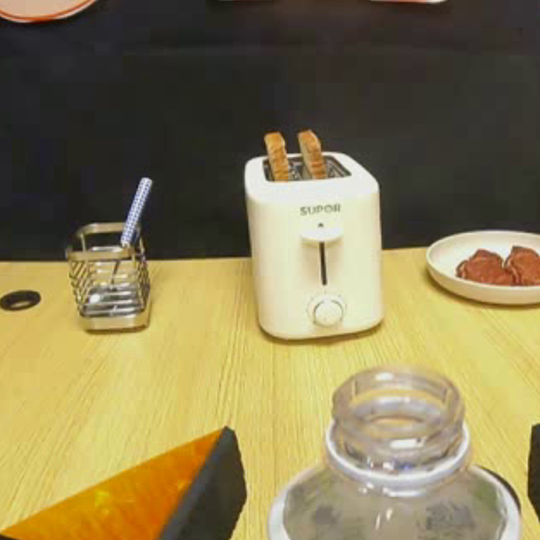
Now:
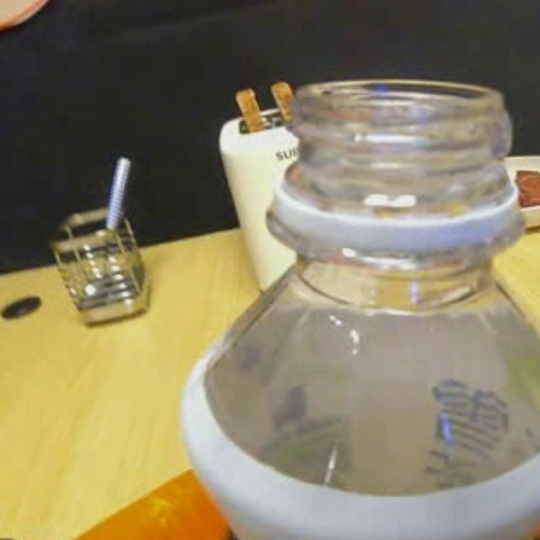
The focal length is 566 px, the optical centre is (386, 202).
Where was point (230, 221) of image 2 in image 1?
[241, 253]
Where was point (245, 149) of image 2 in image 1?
[270, 197]
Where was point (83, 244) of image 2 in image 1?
[96, 255]
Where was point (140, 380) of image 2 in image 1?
[136, 394]
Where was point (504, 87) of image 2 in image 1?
[514, 166]
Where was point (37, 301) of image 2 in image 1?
[35, 295]
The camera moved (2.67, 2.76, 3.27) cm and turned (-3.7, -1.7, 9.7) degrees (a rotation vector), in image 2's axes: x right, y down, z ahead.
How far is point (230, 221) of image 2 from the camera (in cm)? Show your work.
Match in image 1: (241, 253)
Lens distortion: too large to triangulate
Depth ~ 75.0 cm
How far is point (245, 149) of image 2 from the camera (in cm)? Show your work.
Match in image 1: (270, 197)
Lens distortion: too large to triangulate
Depth ~ 43.0 cm
